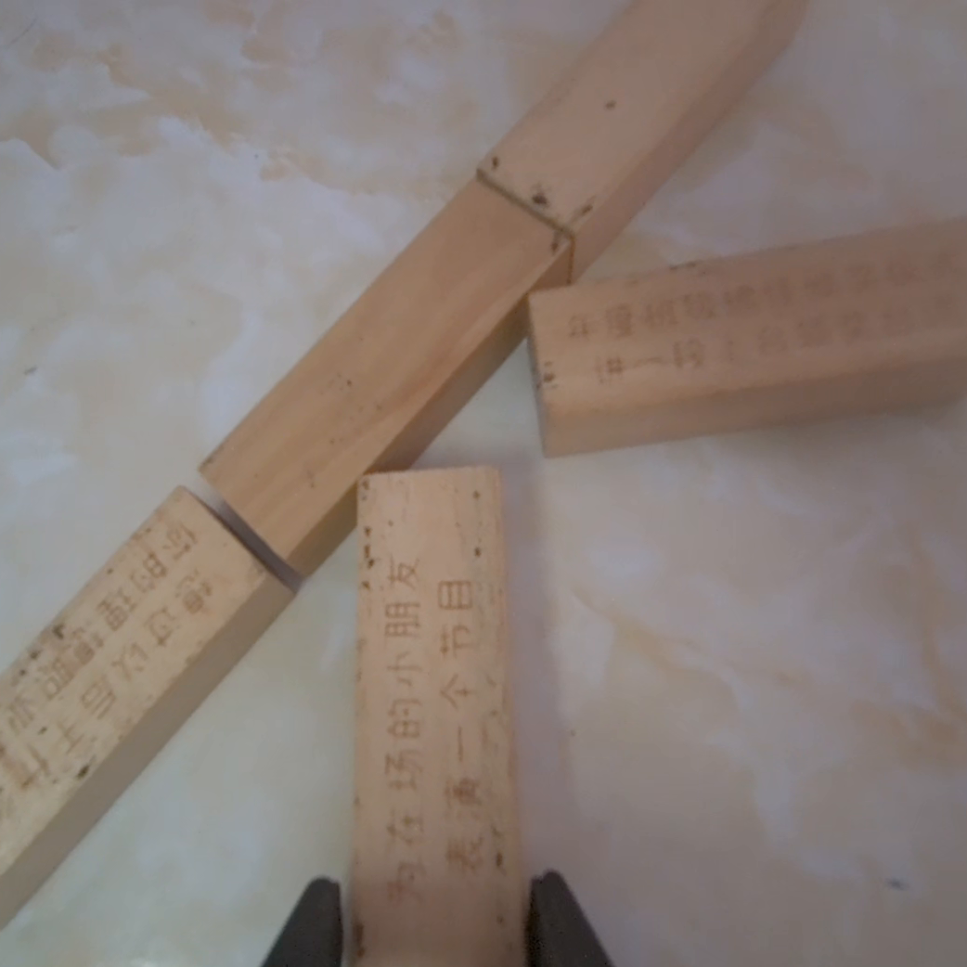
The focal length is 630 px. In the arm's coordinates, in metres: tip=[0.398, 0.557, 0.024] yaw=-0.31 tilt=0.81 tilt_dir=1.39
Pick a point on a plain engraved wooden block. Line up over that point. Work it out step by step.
Plain engraved wooden block: pixel (873, 322)
Spot straight below the gripper: (428, 914)
Offset right in the image: about 0.075 m
Offset up in the image: about 0.085 m
Image right, in the arm's axes = (cos(yaw), sin(yaw)) = (cos(-0.31), sin(-0.31)) = (0.952, -0.305)
Image up, in the arm's axes = (-sin(yaw), cos(yaw)) = (0.305, 0.952)
Move = offset right * image right + offset up * image up = 0.075 * (0.952, -0.305) + 0.085 * (0.305, 0.952) = (0.097, 0.058) m
New position = tip + move = (0.398, 0.557) + (0.097, 0.058) = (0.495, 0.615) m
Distance to move = sqrt(0.097^2 + 0.058^2) = 0.113 m
Lined up already (within 0.02 m)? 0.113 >= 0.02, so no
